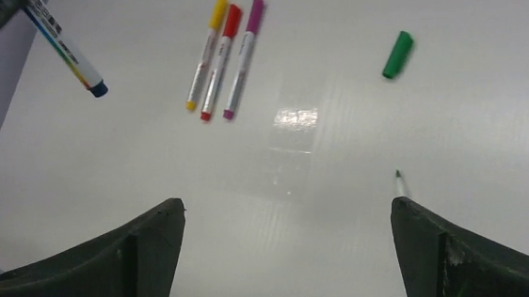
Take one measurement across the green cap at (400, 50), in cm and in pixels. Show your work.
Actual span ≈ 4.2 cm
Opposite edges: (389, 78), (408, 34)
Span in pixels = √((408 − 389)² + (78 − 34)²) = 48 px
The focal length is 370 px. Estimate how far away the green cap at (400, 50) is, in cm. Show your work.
Distance from the camera = focal length × actual span / span in pixels = 370 × 4.2 / 48 = 32.4 cm
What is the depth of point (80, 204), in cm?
47.3
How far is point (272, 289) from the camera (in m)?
0.325
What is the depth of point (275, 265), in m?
0.330
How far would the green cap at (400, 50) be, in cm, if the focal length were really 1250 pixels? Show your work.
Distance from the camera = focal length × actual span / span in pixels = 1250 × 4.2 / 48 = 109.4 cm
